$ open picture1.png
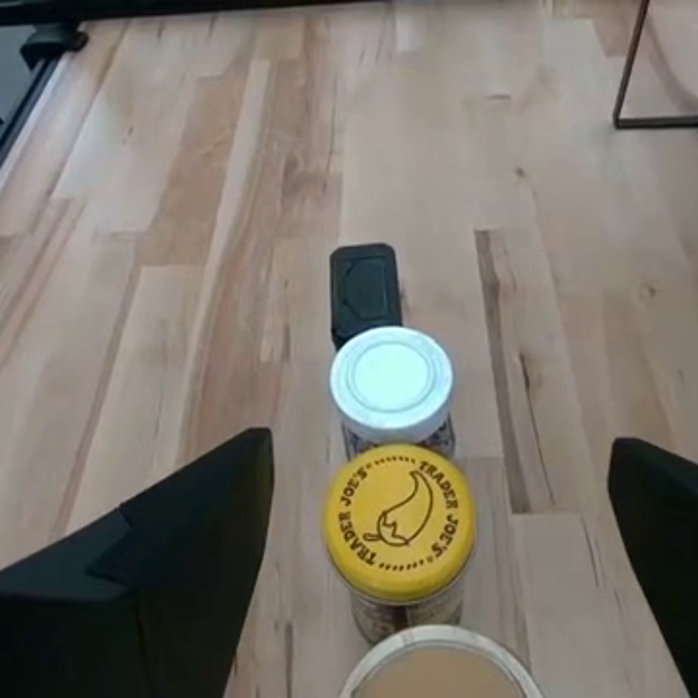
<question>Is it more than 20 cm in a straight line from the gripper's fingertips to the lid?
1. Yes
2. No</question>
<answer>2.</answer>
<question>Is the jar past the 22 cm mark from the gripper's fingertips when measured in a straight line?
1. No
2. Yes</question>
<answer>1.</answer>
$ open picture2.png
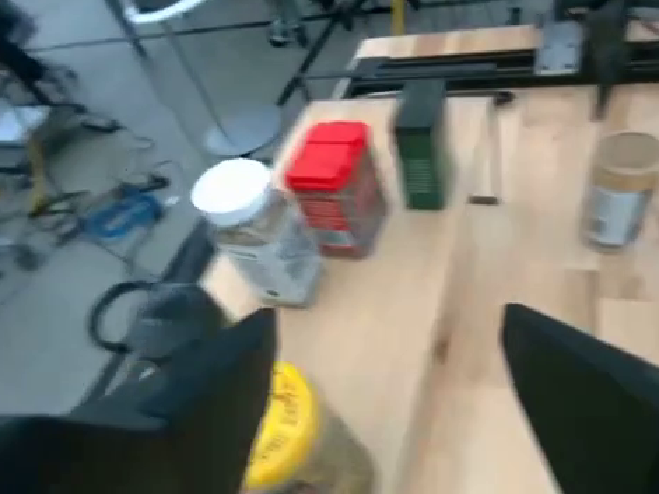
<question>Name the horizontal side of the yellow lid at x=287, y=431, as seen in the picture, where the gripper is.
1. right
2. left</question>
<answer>1.</answer>
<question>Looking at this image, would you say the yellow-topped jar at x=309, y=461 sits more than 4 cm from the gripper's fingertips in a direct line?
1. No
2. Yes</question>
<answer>2.</answer>
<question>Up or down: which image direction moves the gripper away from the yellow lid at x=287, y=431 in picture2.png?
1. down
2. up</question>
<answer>2.</answer>
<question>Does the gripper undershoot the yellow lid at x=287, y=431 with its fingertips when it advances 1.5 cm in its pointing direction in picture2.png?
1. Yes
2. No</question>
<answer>1.</answer>
